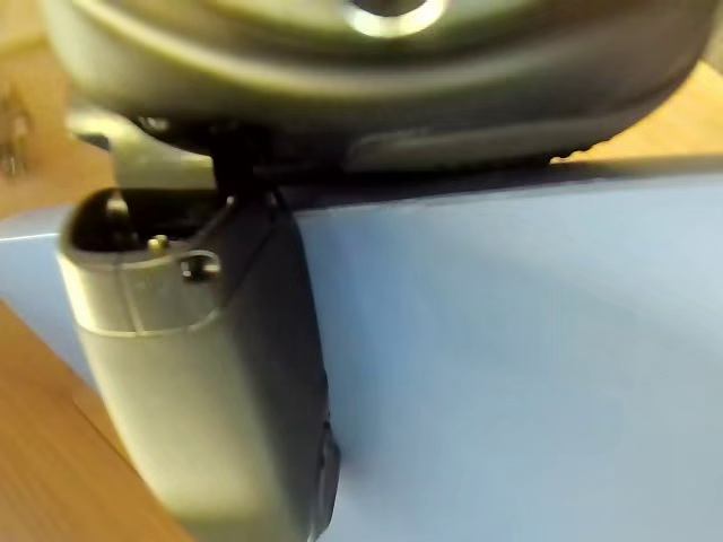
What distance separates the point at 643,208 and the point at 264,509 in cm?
9.0

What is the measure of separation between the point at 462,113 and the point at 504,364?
0.053 meters

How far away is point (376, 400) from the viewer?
0.292 ft

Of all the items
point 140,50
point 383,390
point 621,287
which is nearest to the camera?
point 140,50

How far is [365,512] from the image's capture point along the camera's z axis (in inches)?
4.47

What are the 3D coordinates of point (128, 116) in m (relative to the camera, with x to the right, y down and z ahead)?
(-0.035, -0.023, 0.050)

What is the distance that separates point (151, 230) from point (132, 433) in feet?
0.131

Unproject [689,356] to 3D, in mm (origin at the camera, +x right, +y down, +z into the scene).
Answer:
(70, 18, 73)

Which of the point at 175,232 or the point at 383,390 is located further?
the point at 383,390

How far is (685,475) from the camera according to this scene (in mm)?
96

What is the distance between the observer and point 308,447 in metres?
0.076

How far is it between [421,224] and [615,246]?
3.6 cm

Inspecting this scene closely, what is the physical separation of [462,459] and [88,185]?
268mm

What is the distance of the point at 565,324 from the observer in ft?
0.232

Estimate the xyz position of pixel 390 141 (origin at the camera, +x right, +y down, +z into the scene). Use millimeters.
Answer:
(4, -25, 64)

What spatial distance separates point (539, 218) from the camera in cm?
6.3

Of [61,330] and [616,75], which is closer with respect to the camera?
[616,75]

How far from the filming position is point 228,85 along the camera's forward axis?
46 millimetres

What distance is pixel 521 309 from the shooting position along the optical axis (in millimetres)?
70

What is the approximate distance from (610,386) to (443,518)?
7.0 centimetres

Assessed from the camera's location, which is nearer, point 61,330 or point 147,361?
point 147,361

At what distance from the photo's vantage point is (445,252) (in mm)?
68

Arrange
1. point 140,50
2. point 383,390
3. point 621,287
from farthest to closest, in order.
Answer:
point 383,390 > point 621,287 > point 140,50
